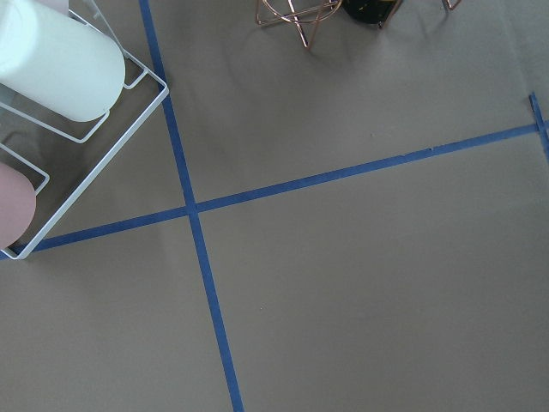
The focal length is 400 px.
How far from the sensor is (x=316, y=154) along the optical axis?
1.404 ft

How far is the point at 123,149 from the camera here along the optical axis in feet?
1.35

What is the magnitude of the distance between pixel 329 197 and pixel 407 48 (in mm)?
193

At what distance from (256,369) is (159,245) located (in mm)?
158

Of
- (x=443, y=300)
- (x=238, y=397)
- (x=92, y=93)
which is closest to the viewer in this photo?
(x=92, y=93)

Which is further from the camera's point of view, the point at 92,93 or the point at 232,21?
the point at 232,21

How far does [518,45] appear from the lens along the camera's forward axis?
459 mm

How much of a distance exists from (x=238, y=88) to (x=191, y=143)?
3.06 inches

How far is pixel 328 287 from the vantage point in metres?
0.41

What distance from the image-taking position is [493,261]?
43.1 cm

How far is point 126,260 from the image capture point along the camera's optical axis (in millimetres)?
401

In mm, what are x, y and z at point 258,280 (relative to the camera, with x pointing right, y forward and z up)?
(-17, 410, -74)

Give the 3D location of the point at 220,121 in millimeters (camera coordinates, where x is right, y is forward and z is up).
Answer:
(-58, 423, 92)

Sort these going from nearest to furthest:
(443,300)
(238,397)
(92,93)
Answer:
(92,93), (238,397), (443,300)

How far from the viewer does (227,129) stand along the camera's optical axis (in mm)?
423

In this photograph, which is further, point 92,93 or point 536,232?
point 536,232

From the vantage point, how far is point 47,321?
1.277ft

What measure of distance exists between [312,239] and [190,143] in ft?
0.53

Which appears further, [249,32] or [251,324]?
[249,32]

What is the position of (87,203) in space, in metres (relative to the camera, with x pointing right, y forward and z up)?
(-0.189, 0.404, 0.005)

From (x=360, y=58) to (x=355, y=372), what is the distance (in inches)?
13.23

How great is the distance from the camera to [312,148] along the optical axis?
0.43 metres

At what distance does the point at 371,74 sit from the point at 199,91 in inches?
7.44
